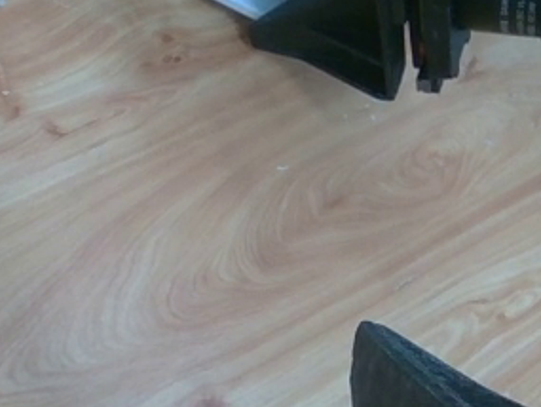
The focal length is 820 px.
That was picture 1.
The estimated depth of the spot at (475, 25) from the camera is 0.350 meters.
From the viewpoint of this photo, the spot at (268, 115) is 0.421 meters away.
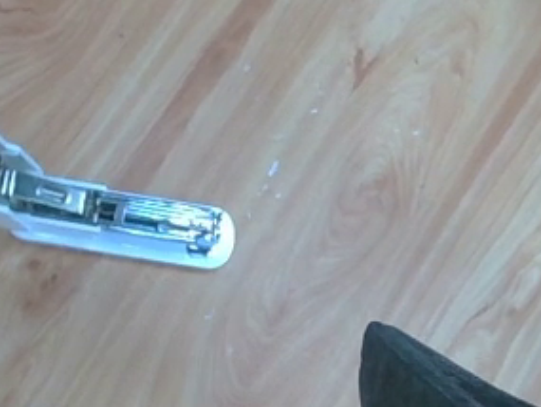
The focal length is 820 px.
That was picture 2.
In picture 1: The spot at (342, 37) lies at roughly 0.384 meters from the camera.
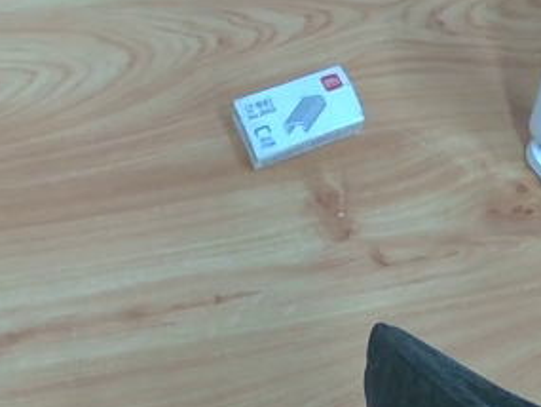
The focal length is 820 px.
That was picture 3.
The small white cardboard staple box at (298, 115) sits 0.384 meters from the camera.
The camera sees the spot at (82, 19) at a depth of 0.402 meters.
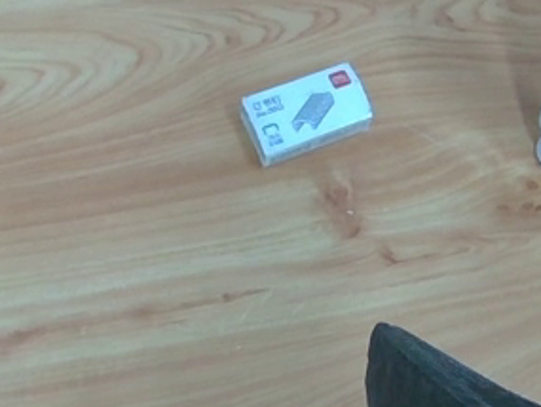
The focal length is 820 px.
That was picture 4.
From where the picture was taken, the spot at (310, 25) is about 0.418 meters away.
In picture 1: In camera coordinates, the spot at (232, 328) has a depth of 0.379 meters.
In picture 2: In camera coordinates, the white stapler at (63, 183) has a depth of 0.348 meters.
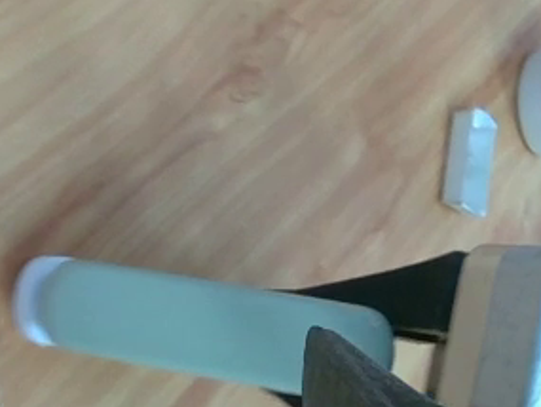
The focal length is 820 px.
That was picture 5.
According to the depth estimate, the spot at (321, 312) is 0.246 meters from the camera.
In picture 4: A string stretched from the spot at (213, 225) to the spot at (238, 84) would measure 0.072 meters.
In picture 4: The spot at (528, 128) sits 0.416 meters from the camera.
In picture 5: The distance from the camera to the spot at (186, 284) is 0.249 meters.
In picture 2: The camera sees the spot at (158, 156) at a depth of 0.397 meters.
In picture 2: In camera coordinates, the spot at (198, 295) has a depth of 0.384 meters.
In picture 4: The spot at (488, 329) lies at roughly 0.380 meters from the camera.
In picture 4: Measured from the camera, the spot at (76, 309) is 0.356 meters away.
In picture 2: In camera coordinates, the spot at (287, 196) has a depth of 0.409 meters.
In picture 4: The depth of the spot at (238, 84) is 0.402 meters.
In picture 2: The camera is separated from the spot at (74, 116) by 0.391 meters.
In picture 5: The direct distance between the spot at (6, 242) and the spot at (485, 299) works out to 0.153 meters.
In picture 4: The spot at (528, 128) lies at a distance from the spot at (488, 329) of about 0.102 meters.
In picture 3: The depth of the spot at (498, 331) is 0.383 meters.
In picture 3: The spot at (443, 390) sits 0.115 meters from the camera.
